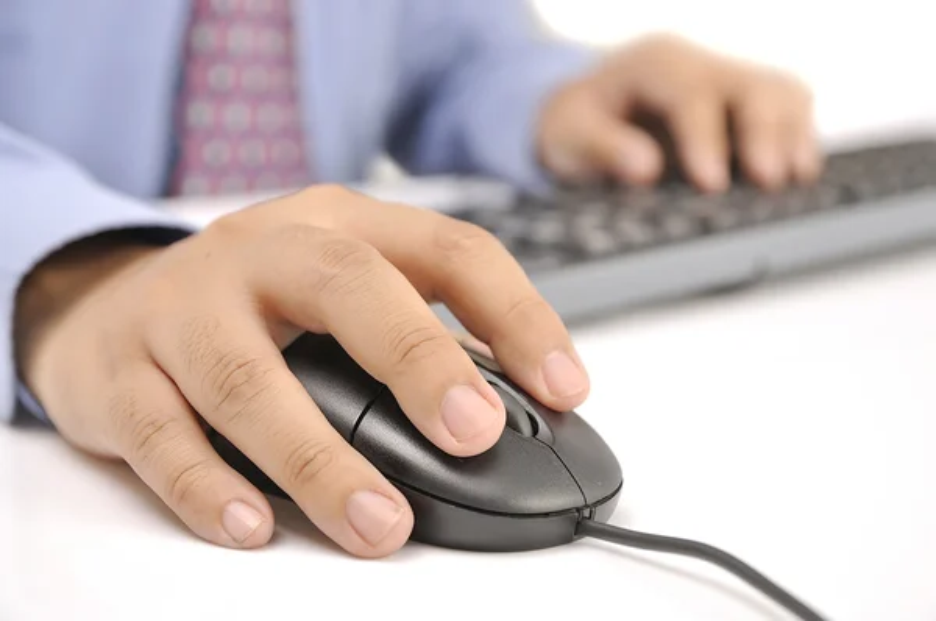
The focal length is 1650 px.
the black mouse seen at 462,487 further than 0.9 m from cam no
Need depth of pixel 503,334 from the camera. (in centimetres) approximately 45 cm
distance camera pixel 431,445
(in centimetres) approximately 41 cm
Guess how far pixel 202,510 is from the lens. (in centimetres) approximately 41 cm
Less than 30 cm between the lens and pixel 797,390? no
